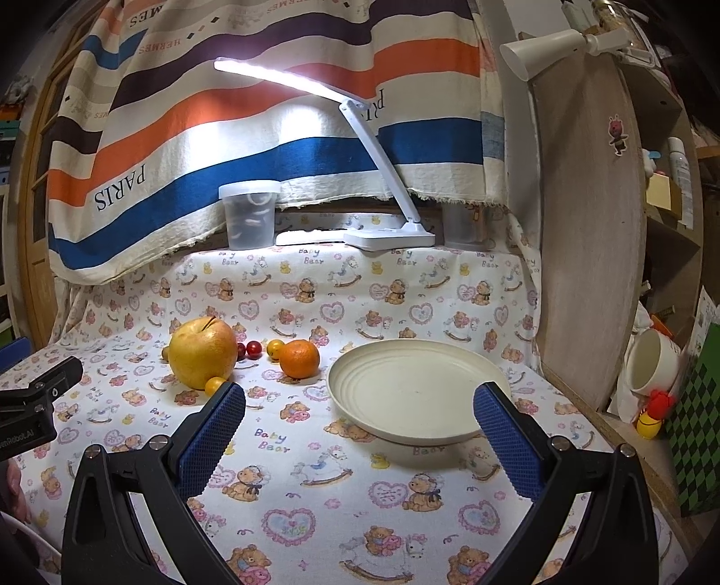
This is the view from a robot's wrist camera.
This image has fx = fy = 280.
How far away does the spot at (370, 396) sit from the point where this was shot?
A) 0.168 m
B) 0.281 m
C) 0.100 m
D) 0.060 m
B

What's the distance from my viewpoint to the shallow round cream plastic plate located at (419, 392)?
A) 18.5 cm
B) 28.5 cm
B

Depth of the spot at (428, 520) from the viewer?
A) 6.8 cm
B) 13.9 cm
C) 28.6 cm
B

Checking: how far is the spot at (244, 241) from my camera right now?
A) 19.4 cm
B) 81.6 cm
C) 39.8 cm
C

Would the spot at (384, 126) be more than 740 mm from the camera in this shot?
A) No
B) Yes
A

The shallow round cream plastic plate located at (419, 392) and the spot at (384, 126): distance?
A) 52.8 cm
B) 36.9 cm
B

